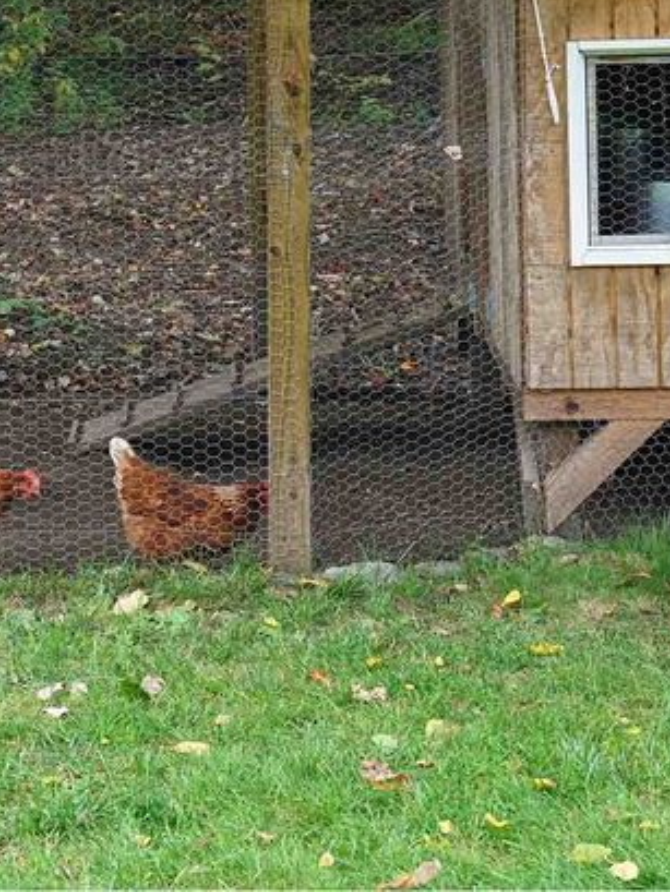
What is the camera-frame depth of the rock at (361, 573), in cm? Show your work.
Edges: (321, 572), (403, 572)
Actual span parallel to the image plane ~ 25.4 cm
Span in pixels = 403 - 321 = 82 px
Focal length ~ 1910 px
Depth = focal length * actual span / span in pixels = 1910 * 25.4 / 82 = 591.6 cm
